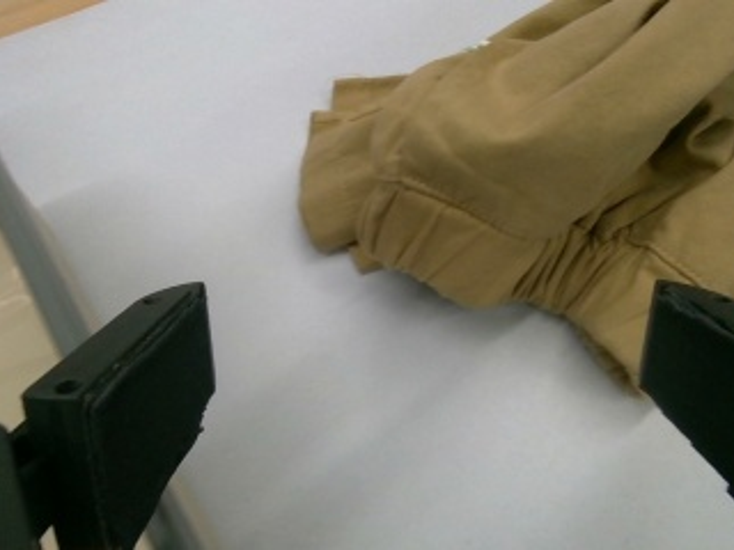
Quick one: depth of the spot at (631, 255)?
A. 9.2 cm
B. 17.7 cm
B
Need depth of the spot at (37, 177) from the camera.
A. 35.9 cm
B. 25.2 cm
B
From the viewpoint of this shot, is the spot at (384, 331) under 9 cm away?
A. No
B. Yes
A
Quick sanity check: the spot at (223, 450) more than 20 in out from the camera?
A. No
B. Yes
A
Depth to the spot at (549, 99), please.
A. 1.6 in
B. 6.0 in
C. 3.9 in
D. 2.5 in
B
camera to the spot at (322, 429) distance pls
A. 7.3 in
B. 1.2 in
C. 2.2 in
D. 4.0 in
A
